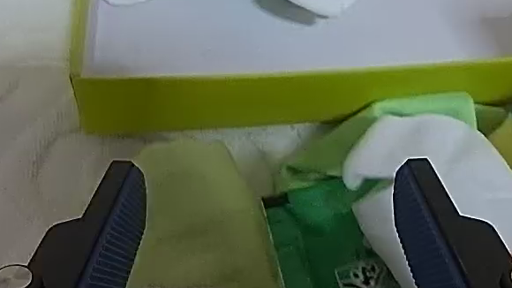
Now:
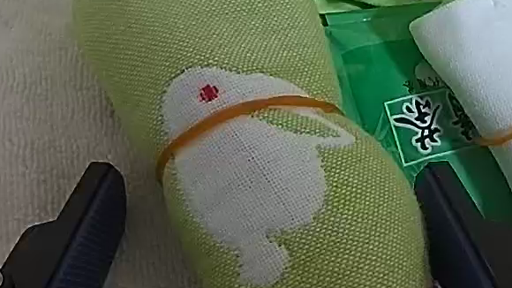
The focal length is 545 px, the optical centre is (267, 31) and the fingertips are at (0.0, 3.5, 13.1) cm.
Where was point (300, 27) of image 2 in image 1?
[239, 239]
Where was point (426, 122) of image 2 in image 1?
[371, 285]
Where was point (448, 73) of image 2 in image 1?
[383, 252]
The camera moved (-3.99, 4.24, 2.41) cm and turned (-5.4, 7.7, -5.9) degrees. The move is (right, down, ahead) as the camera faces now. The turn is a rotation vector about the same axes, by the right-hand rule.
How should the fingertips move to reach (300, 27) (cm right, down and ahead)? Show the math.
In image 1: (239, 239)
Lens distortion: significant, but it mostly cancels in the depth
Without the rotation = (239, 239) rotated by (5.4, -7.7, 5.9) degrees = (148, 178)
Shift in x = 148 - 300 = -152 px
Pixels from centre = 148 - 267 = -119 px
Depth = (focal length · move right - pixels from centre · move ahead) / shift = (545 · (-3.99) - (-119) · 2.41) / (-152) = (-2174.55 - (-286.79)) / (-152) = -1887.76 / (-152) = 12.4 cm
Right of the camera = (x - centre x) · depth / focal length = (300 - 267) · 12.4 / 545 = 0.8 cm
Down from the camera = (y - centre y) · depth / focal length = (27 - 31) · 12.4 / 545 = -0.1 cm
From the fingertips = (right, down, depth) - fingertips = (0.8, -0.1, 12.4) - (0.0, 3.5, 13.1) = (0.8, -3.6, -0.7) cm
If I closed now, would that point be between the fingertips? no
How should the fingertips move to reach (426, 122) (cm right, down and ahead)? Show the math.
In image 1: (371, 285)
Lens distortion: significant, but it mostly cancels in the depth
Without the rotation = (371, 285) rotated by (5.4, -7.7, 5.9) degrees = (272, 227)
Shift in x = 272 - 426 = -154 px
Pixels from centre = 272 - 267 = 5 px
Depth = (focal length · move right - pixels from centre · move ahead) / shift = (545 · (-3.99) - 5 · 2.41) / (-154) = (-2174.55 - 12.05) / (-154) = -2186.6 / (-154) = 14.2 cm
Right of the camera ≈ 4.3 cm
Down from the camera ≈ 2.5 cm
From the fingertips = (right, down, depth) - fingertips = (4.3, 2.5, 14.2) - (0.0, 3.5, 13.1) = (4.3, -1.0, 1.1) cm
If I closed now, would that point be between the fingertips? maybe
